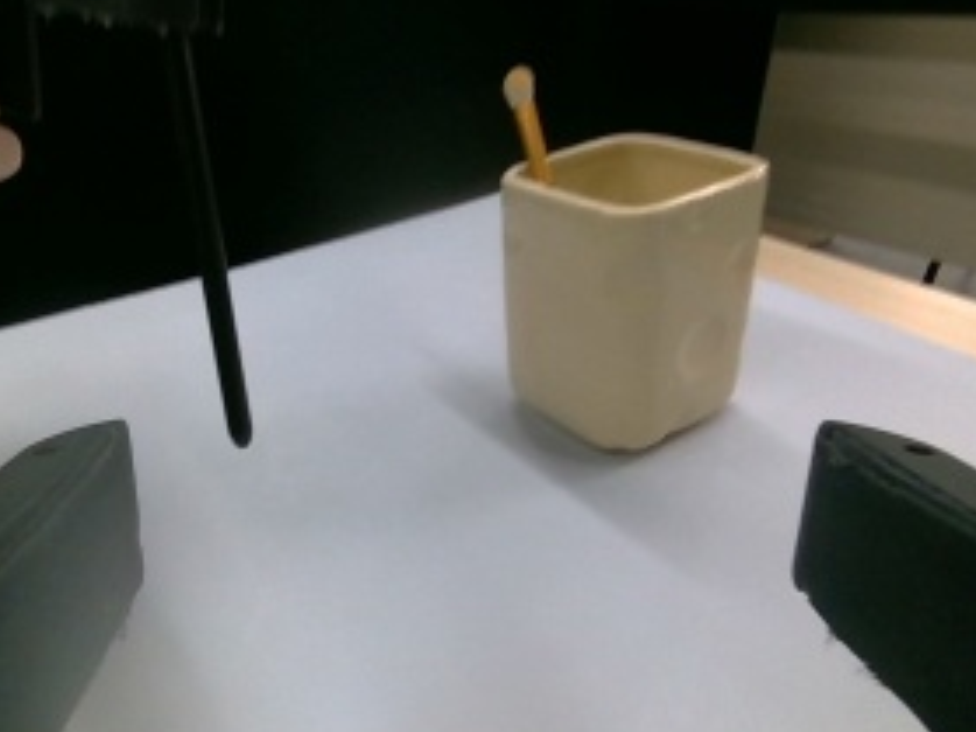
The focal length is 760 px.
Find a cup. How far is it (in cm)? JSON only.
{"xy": [631, 239], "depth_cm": 26.5}
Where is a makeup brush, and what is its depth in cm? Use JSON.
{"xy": [519, 82], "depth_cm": 31.0}
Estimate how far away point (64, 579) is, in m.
0.074
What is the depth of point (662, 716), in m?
0.219
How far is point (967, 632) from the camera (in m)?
0.071
